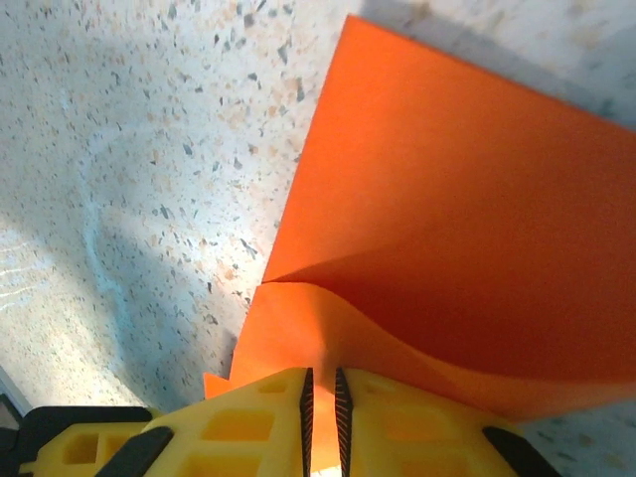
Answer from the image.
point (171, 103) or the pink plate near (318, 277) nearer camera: not in this picture
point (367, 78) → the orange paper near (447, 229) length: 3.1 cm
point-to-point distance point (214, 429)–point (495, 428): 4.7 cm
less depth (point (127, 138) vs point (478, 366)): point (478, 366)
